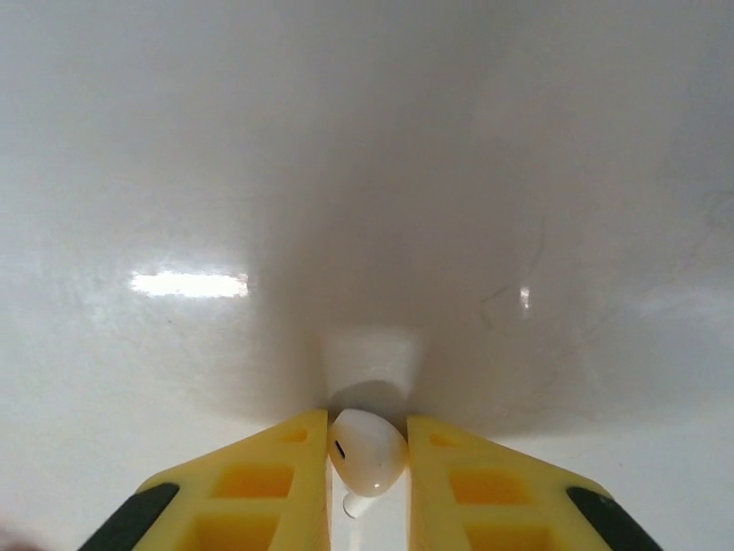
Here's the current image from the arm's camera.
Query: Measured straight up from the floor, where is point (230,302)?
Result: Measured up from the floor, point (230,302) is at 0.0 centimetres.
